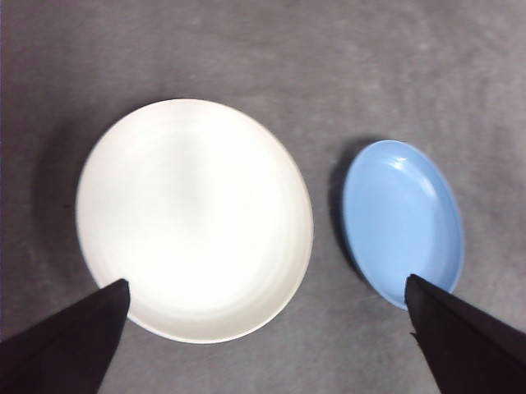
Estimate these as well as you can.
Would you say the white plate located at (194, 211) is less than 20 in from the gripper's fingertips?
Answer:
yes
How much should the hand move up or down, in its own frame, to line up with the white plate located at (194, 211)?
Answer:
2.2 in down
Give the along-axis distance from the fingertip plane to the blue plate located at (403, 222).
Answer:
12.3 in
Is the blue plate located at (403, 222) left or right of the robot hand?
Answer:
right
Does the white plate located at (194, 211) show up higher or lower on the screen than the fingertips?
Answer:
higher
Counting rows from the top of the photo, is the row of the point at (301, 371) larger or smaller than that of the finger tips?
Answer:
larger
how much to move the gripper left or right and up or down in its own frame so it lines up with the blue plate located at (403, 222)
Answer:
6.4 in right and 4.6 in down
